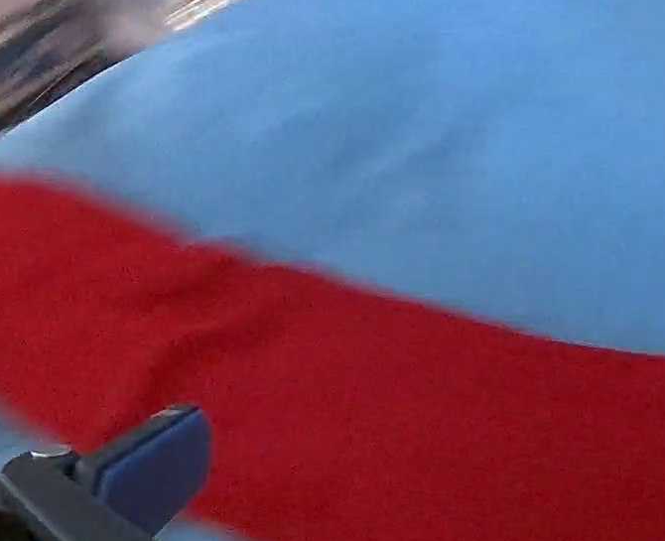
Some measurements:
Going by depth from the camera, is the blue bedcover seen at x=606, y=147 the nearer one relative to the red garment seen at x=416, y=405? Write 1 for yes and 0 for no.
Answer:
0
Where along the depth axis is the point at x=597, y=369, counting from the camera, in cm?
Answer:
31.3 cm
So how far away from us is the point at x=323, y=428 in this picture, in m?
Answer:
0.283 m
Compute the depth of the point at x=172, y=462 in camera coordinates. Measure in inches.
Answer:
4.8 in
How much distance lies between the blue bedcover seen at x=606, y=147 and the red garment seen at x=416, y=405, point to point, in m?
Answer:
0.226 m
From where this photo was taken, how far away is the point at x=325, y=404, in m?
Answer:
0.289 m
